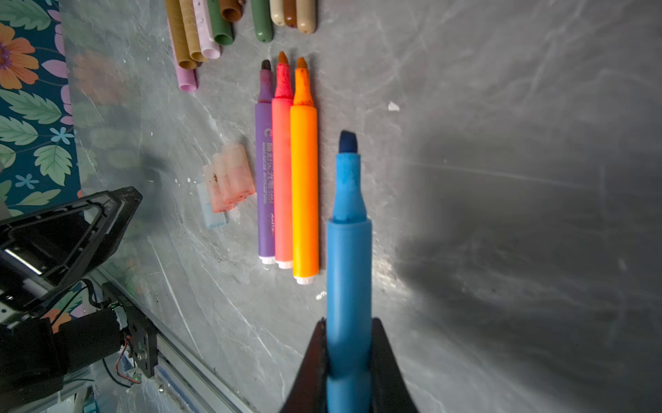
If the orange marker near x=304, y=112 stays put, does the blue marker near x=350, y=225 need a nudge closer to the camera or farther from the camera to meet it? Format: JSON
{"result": "farther"}
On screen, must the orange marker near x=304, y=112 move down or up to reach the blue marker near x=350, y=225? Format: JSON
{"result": "down"}
